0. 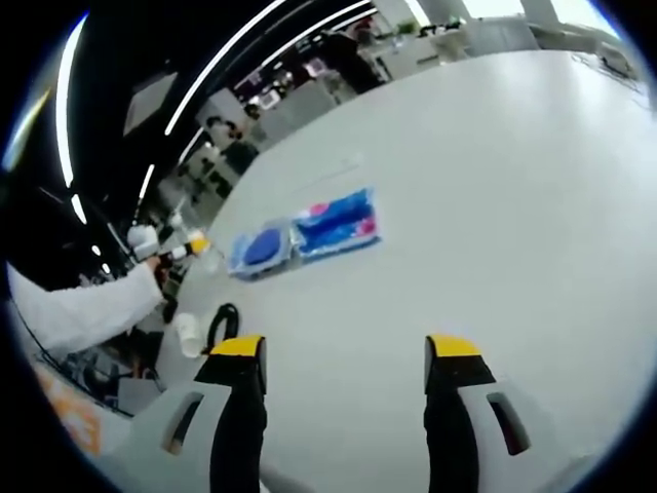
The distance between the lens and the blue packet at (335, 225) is 0.307 m.
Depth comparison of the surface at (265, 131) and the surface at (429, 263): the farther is the surface at (265, 131).
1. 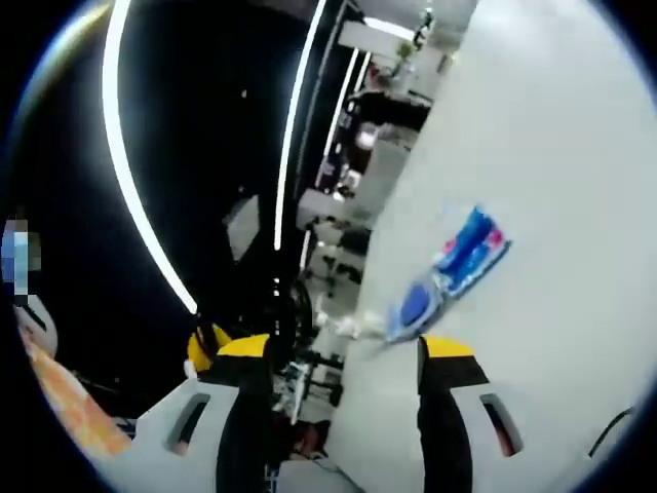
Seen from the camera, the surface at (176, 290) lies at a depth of 2.108 m.
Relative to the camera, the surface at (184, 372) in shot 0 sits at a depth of 0.334 m.
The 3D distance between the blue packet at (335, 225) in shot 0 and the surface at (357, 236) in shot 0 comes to 0.041 m.
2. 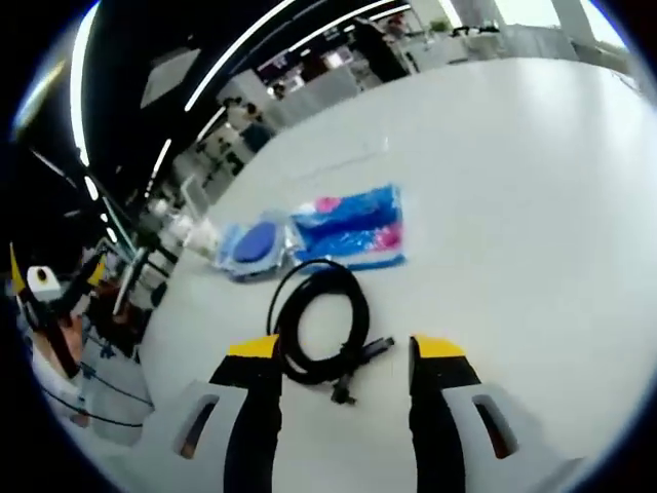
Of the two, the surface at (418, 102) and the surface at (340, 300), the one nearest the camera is the surface at (340, 300).
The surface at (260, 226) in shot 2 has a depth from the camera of 0.340 m.
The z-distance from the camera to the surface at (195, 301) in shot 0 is 0.487 m.
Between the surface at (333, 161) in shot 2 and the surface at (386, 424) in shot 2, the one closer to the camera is the surface at (386, 424) in shot 2.
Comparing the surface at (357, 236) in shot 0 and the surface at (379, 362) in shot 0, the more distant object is the surface at (357, 236) in shot 0.
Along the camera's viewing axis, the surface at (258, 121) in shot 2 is 3.051 m out.
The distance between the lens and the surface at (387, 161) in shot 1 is 1.098 m.
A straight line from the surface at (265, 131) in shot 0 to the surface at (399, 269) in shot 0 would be 1.174 m long.
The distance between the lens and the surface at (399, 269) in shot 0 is 0.225 m.
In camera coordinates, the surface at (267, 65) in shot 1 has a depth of 2.316 m.
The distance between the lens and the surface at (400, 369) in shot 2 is 0.126 m.
